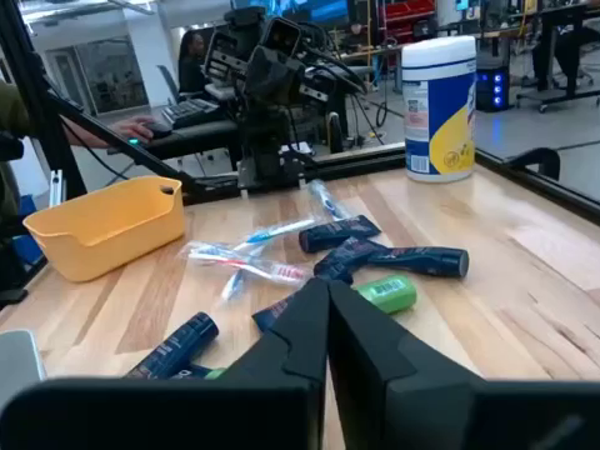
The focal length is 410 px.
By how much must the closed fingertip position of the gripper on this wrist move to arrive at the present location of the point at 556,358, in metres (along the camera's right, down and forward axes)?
(0.184, 0.080, 0.196)

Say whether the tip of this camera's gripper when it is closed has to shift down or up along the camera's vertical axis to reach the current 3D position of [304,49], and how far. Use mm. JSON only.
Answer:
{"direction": "up", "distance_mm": 266}

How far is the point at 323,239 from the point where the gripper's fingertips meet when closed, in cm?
40.2

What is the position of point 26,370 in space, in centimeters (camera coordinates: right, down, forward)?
(-20.7, 11.0, 29.9)

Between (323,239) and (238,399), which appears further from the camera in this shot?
(323,239)

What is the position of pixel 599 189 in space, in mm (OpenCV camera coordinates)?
(1863, -222, 2562)

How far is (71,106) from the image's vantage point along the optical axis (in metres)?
0.668

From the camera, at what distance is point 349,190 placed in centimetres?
69.9

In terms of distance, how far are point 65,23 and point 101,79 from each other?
0.681m

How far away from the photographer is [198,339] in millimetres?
357

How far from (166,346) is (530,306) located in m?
0.321

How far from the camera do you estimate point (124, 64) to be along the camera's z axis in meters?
4.892

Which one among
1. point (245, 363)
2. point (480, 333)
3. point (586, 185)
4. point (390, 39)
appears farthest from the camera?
point (390, 39)

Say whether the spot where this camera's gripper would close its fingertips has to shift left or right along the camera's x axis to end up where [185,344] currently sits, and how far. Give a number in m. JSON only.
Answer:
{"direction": "left", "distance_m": 0.107}

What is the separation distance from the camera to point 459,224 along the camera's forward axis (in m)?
0.523

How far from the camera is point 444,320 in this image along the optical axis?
36.2 cm

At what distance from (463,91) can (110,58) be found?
5.267m

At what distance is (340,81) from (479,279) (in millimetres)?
340

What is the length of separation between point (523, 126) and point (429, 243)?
414.7cm

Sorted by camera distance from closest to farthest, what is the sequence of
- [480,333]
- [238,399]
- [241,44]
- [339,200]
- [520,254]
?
[238,399], [480,333], [520,254], [241,44], [339,200]

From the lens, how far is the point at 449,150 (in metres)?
0.635

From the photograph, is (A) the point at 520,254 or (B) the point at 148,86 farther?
(B) the point at 148,86

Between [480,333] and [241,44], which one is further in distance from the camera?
[241,44]

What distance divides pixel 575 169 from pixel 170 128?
291.2 centimetres

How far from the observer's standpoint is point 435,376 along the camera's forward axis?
0.059 metres

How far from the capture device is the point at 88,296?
1.617ft

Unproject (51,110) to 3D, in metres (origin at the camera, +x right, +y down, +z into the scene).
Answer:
(-0.414, -0.191, 0.661)
